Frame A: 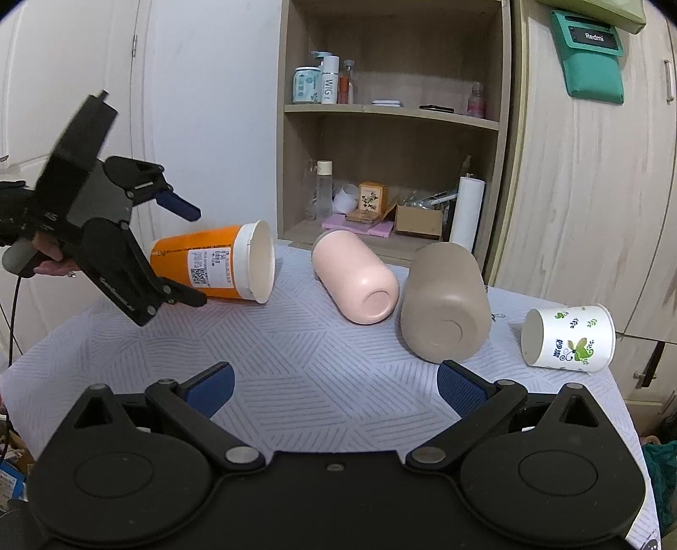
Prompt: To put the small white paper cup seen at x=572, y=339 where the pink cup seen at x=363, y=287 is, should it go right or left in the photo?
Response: left

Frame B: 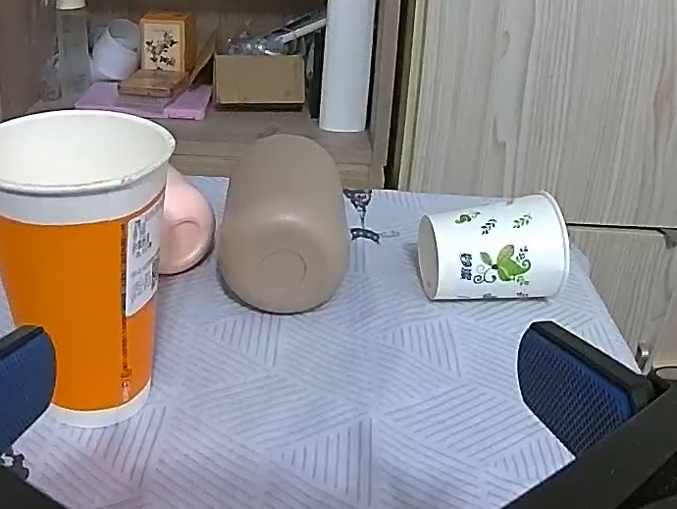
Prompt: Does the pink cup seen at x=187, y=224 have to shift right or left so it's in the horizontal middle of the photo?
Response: right

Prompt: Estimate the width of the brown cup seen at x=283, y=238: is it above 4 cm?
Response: yes

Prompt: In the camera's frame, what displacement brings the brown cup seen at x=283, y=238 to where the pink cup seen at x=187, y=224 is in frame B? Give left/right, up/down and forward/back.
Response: left by 5.7 cm, then up by 0.4 cm, then forward by 3.9 cm

